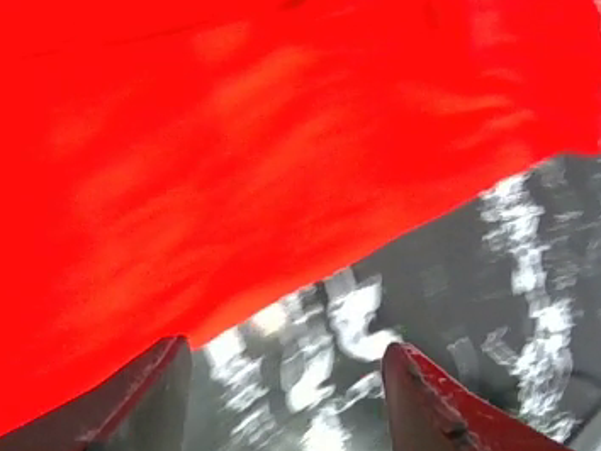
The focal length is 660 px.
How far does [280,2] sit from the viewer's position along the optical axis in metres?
0.279

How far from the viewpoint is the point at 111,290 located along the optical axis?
0.246 m

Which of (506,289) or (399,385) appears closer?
(399,385)

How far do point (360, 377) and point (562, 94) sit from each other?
0.213m

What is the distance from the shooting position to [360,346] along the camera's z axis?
337 millimetres

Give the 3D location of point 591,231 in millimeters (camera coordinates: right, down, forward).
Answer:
(203, 5, 462)

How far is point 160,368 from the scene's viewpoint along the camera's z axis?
121 mm

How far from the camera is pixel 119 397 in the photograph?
10.6cm

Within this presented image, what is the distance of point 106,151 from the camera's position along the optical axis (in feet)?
0.792

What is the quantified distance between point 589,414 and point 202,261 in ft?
1.193

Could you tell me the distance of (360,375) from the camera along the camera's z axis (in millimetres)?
339

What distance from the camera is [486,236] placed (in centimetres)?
39.1

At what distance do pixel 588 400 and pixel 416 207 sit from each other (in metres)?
0.255

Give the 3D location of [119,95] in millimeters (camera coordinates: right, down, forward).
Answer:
(-65, -47, 242)

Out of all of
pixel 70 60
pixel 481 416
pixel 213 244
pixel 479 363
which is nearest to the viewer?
pixel 481 416

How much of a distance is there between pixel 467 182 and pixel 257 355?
152 millimetres

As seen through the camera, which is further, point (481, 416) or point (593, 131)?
point (593, 131)

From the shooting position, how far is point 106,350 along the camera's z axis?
9.73 inches

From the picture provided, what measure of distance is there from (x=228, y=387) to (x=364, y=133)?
0.133 meters

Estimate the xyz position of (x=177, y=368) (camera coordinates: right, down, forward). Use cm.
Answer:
(-2.5, 2.9, 13.4)

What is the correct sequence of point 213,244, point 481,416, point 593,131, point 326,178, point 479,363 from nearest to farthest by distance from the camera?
point 481,416 → point 213,244 → point 326,178 → point 479,363 → point 593,131

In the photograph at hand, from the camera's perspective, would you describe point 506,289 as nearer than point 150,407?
No

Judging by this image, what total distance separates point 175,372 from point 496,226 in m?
0.301
